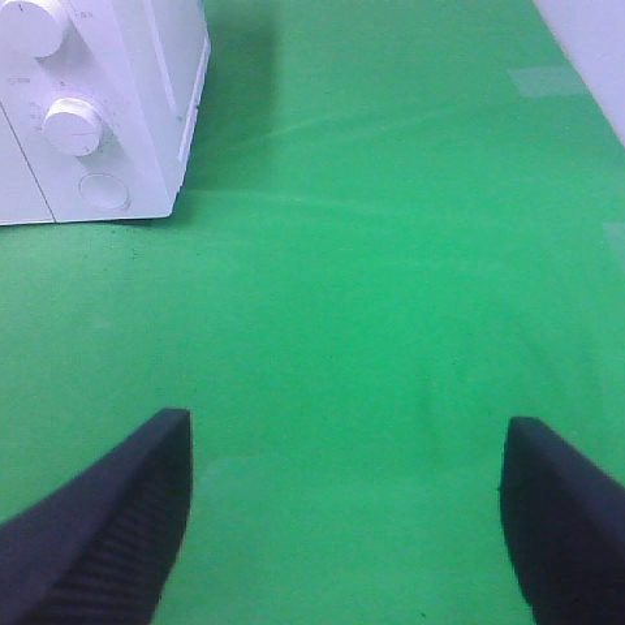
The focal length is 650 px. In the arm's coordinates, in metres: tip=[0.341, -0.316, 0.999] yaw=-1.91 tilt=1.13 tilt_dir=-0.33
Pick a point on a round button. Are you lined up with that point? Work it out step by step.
Round button: at (106, 192)
Going straight down, the gripper lands: below the picture
Gap right in the picture ≈ -0.185 m
Gap up in the picture ≈ 0.340 m
Picture right, in the arm's axes = (cos(yaw), sin(yaw)) = (cos(-1.91), sin(-1.91)) = (-0.333, -0.943)
Picture up, in the arm's axes = (-sin(yaw), cos(yaw)) = (0.943, -0.333)
Move = gap right × picture right + gap up × picture up = -0.185 × (-0.333, -0.943) + 0.340 × (0.943, -0.333) = (0.382, 0.061) m
Target = tip + move = (0.341, -0.316) + (0.382, 0.061) = (0.723, -0.255) m
Distance to move = √(0.382² + 0.061²) = 0.387 m
Lined up (within 0.02 m)? 0.387 ≥ 0.02, so no
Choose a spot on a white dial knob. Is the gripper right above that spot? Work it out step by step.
White dial knob: at (33, 25)
Going straight down, the gripper lands: below the picture
Gap right in the picture ≈ -0.184 m
Gap up in the picture ≈ 0.323 m
Picture right, in the arm's axes = (cos(yaw), sin(yaw)) = (cos(-1.91), sin(-1.91)) = (-0.333, -0.943)
Picture up, in the arm's axes = (-sin(yaw), cos(yaw)) = (0.943, -0.333)
Move = gap right × picture right + gap up × picture up = -0.184 × (-0.333, -0.943) + 0.323 × (0.943, -0.333) = (0.366, 0.066) m
Target = tip + move = (0.341, -0.316) + (0.366, 0.066) = (0.707, -0.250) m
Distance to move = √(0.366² + 0.066²) = 0.372 m
Lined up (within 0.02 m)? 0.372 ≥ 0.02, so no
